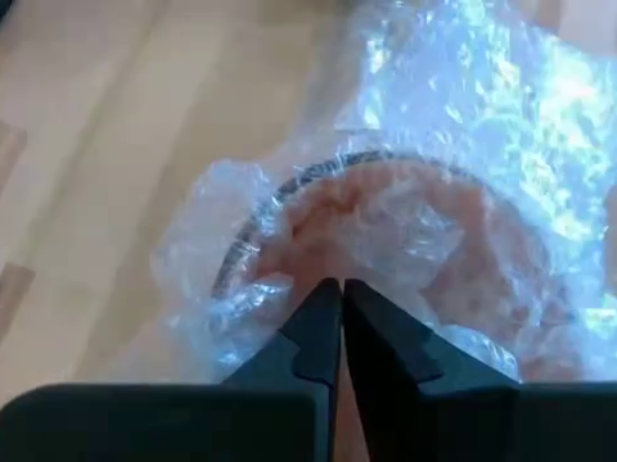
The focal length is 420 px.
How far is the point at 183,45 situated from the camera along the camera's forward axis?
201 mm

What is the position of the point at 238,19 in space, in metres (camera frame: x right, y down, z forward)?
(-0.035, -0.105, 0.207)

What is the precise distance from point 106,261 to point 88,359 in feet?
0.132

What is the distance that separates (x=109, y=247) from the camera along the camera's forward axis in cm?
17.7

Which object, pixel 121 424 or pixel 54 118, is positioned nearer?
pixel 121 424

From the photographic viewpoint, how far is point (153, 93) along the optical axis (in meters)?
0.194

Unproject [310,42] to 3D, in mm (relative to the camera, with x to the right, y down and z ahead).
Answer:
(1, -94, 207)

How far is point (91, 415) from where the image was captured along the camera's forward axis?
0.035 meters

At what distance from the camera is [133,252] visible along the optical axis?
0.581 feet

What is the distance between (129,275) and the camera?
175 mm

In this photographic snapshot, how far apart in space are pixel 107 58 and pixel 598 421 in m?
0.223

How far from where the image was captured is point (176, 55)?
0.199 m

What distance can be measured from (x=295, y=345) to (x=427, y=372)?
0.021m

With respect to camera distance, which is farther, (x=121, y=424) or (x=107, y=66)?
(x=107, y=66)

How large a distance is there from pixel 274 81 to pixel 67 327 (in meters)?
0.141

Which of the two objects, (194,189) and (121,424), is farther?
(194,189)

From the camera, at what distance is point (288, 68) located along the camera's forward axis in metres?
0.203

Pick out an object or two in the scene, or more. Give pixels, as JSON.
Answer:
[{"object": "bubble wrap", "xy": [327, 263]}, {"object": "red mug", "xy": [417, 244]}]
